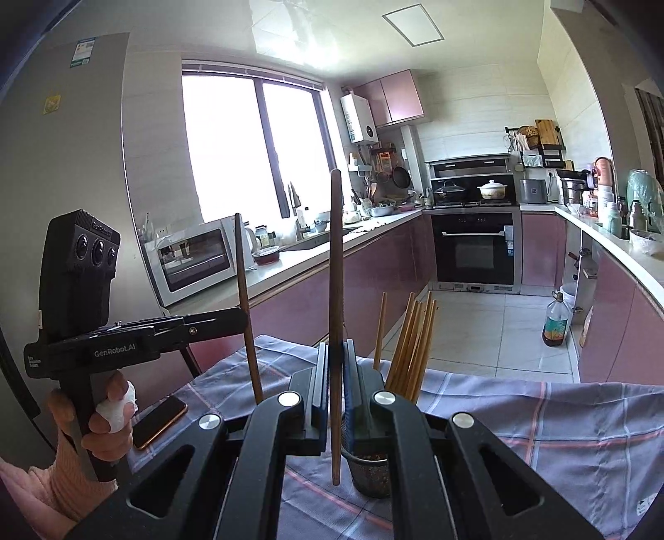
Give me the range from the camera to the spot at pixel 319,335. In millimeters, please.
1130 mm, roughly.

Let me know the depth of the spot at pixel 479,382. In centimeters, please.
About 32.7 cm from the camera.

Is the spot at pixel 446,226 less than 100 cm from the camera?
no

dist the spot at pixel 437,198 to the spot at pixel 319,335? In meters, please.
Straight line: 1.802 m.

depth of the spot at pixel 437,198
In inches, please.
85.0 in or so.

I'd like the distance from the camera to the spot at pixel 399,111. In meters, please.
It's 2.071 m away.

